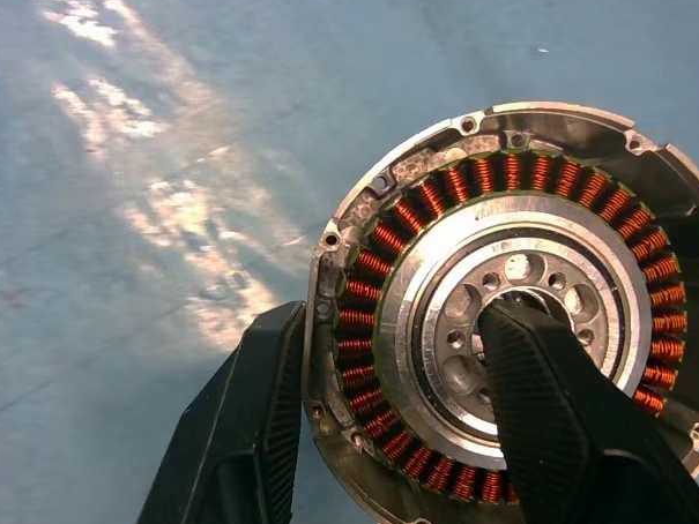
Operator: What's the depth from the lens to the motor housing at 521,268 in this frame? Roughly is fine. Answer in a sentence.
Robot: In camera coordinates, the motor housing at 521,268 has a depth of 4 inches.
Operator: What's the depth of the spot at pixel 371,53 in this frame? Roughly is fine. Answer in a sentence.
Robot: In camera coordinates, the spot at pixel 371,53 has a depth of 5 inches.
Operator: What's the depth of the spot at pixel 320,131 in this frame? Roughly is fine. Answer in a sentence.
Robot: In camera coordinates, the spot at pixel 320,131 has a depth of 5 inches.
